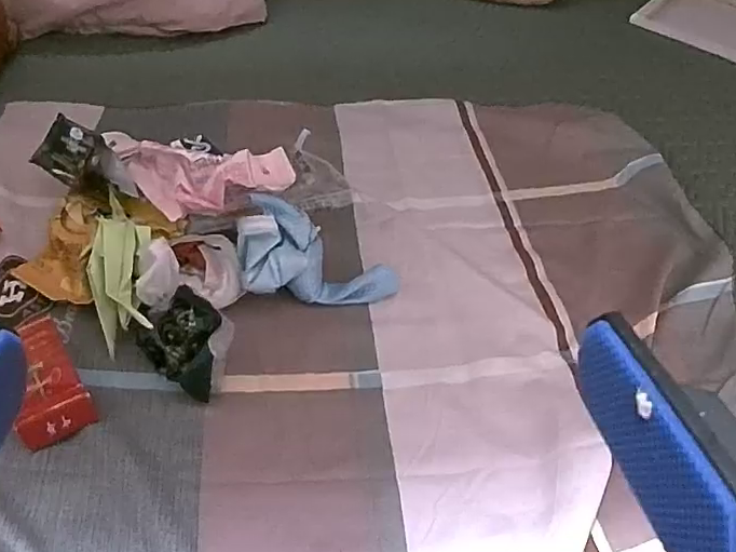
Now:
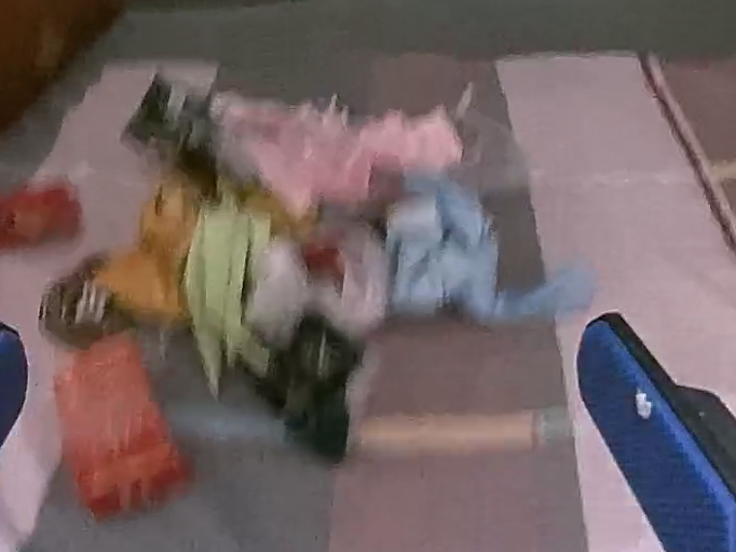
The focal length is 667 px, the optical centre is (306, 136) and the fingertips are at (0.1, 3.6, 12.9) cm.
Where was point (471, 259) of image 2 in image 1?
[301, 258]
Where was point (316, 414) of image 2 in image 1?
[188, 367]
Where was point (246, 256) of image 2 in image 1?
[134, 257]
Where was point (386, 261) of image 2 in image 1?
[237, 259]
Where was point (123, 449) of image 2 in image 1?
[49, 398]
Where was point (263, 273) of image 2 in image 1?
[148, 263]
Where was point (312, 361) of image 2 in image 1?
[184, 325]
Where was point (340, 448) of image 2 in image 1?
[206, 391]
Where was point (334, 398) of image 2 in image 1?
[200, 354]
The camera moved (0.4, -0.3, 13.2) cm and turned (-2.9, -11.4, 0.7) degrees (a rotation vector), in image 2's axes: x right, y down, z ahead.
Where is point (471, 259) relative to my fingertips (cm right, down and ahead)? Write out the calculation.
Same point in image 1: (301, 258)
Lens distortion: too large to triangulate
Depth by eye ≈ 35.6 cm
Right of the camera ≈ 9.1 cm
Down from the camera ≈ 6.8 cm
From the fingertips = (right, down, depth) - fingertips = (9.1, 6.8, 35.6) - (0.1, 3.6, 12.9) = (9.0, 3.2, 22.7) cm
If I closed now, would that point be between the fingertips? no
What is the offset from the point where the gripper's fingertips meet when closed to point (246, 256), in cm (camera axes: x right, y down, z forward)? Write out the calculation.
Same point in image 1: (134, 257)
Lens distortion: too large to triangulate
Depth by eye ≈ 34.2 cm
Right of the camera = (x - centre x) * depth / focal length = (246 - 306) * 34.2 / 667 = -3.1 cm
Down from the camera = (y - centre y) * depth / focal length = (256 - 136) * 34.2 / 667 = 6.2 cm
From the fingertips = (right, down, depth) - fingertips = (-3.1, 6.2, 34.2) - (0.1, 3.6, 12.9) = (-3.2, 2.6, 21.3) cm
If I closed now, would that point be between the fingertips? no
